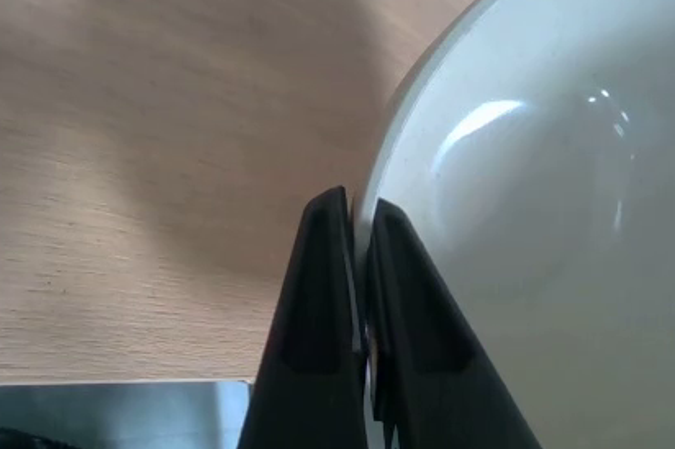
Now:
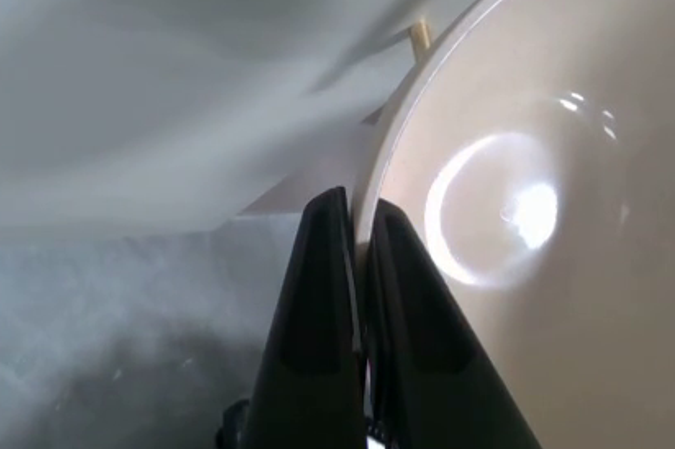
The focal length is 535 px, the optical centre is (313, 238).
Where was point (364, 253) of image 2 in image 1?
on the gripper
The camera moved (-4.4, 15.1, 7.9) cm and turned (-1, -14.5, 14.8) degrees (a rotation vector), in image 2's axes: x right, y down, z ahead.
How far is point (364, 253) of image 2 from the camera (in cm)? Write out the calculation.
In image 1: it moves with the camera, so can't triangulate
Depth ≈ 10.0 cm
